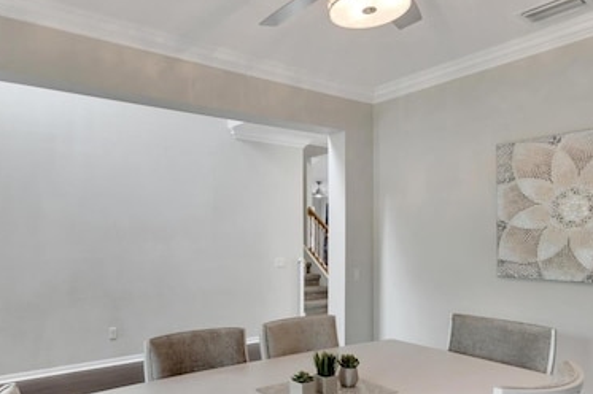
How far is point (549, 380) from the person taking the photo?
219 centimetres

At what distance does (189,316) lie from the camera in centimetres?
536

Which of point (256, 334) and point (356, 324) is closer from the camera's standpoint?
point (356, 324)

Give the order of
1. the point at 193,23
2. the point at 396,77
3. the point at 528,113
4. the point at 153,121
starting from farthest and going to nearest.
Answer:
the point at 153,121, the point at 396,77, the point at 528,113, the point at 193,23

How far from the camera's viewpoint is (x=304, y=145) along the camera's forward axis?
6577 millimetres

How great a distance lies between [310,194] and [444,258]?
21.3ft

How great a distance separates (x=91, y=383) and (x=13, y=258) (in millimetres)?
1424

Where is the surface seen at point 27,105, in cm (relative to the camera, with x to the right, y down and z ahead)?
(-269, -91, 436)

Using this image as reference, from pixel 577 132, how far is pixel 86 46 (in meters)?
3.23

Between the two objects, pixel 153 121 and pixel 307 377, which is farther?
pixel 153 121

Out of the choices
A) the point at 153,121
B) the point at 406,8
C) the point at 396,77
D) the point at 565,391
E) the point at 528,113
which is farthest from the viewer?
the point at 153,121

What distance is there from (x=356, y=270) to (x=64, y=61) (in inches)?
117

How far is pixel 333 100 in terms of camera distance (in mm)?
4256

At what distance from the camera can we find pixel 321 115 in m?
4.16

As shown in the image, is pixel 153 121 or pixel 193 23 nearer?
pixel 193 23

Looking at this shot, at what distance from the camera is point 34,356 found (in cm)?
422

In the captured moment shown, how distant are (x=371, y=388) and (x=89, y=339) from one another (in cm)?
368

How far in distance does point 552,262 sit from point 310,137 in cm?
346

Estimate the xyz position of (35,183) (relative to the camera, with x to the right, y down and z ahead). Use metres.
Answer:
(-2.61, -0.14, 4.35)

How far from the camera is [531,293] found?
3458 millimetres

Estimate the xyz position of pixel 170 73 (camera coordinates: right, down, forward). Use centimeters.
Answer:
(-90, -87, 323)

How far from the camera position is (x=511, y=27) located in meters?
3.32

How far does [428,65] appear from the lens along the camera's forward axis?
3.97 metres
